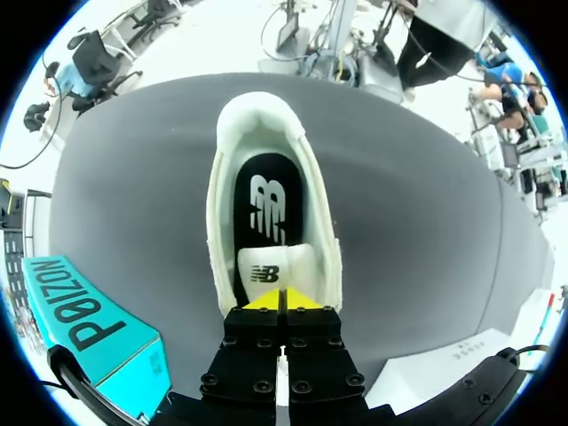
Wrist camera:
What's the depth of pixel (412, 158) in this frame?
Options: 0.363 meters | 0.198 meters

0.198 meters

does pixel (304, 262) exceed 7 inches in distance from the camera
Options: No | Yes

No

